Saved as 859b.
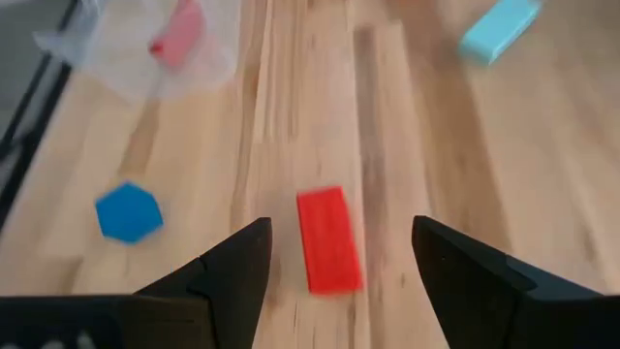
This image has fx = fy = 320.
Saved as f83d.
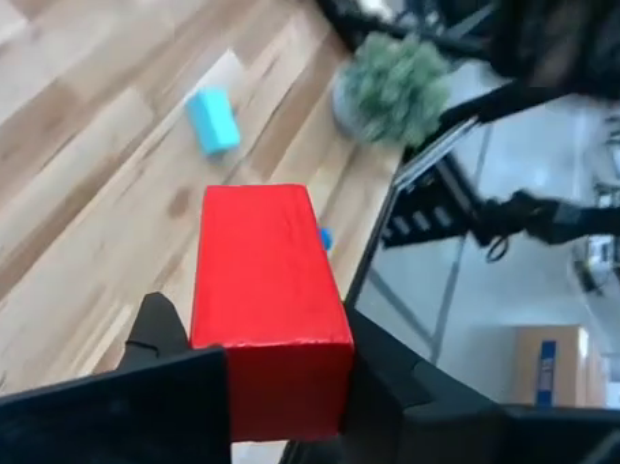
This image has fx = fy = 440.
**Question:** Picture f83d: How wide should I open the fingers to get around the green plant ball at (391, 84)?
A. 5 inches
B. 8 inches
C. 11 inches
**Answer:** A.

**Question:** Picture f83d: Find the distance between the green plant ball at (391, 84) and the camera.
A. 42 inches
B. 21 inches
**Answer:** B.

